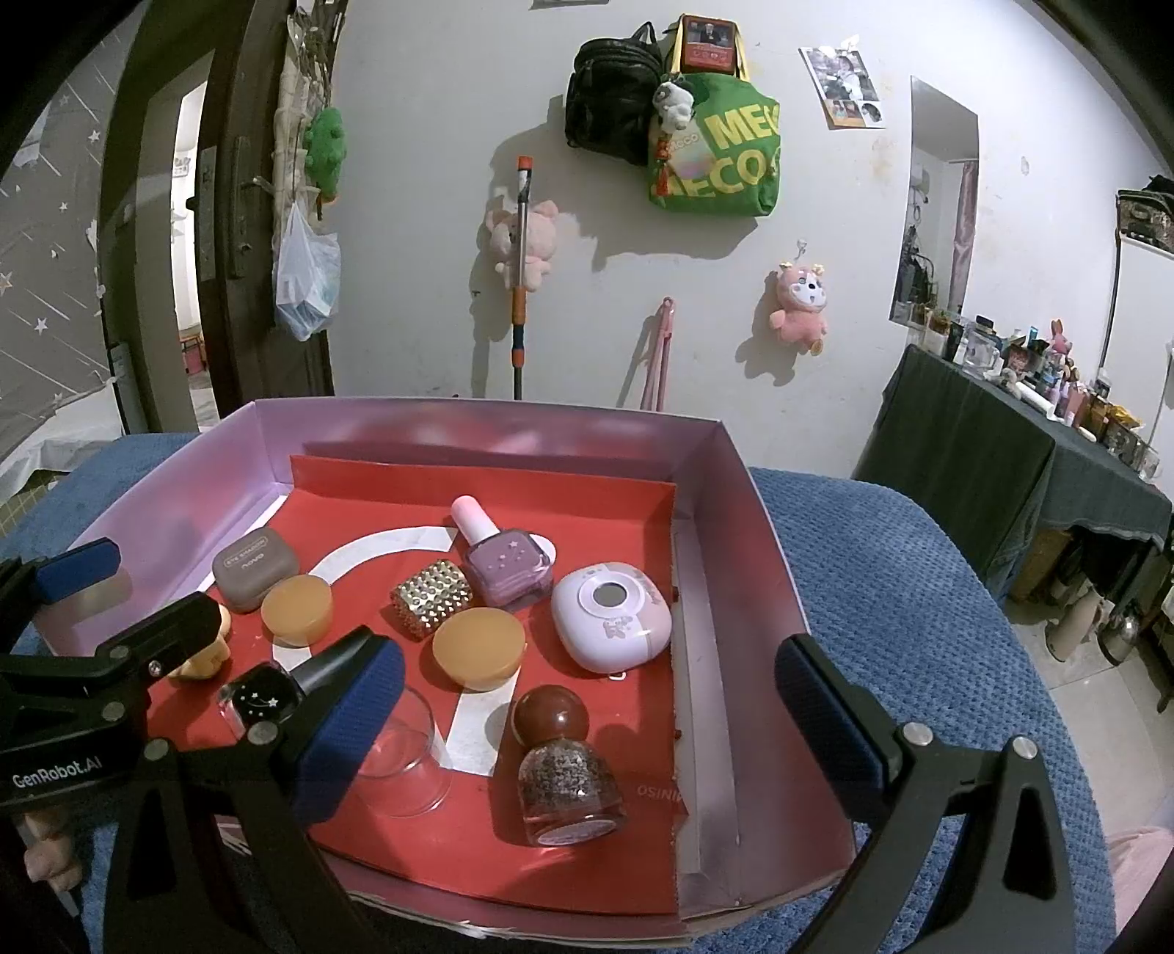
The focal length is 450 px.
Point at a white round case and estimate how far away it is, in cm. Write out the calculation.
Pixel: (613, 621)
Edge pixels: (559, 636), (662, 595)
Size in the image = sqrt((662 - 559)**2 + (636 - 595)**2) = 111 px
True size ~ 4.5 cm
Depth = focal length * true size / size in the image = 450 * 4.5 / 111 = 18.2 cm
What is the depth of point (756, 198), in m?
0.829
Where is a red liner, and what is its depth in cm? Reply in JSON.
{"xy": [470, 846], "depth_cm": 11.4}
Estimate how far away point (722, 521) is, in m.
0.206
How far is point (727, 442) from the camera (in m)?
0.218
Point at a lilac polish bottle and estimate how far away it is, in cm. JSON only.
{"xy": [507, 568], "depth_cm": 20.3}
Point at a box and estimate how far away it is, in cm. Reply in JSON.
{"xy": [764, 836], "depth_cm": 10.4}
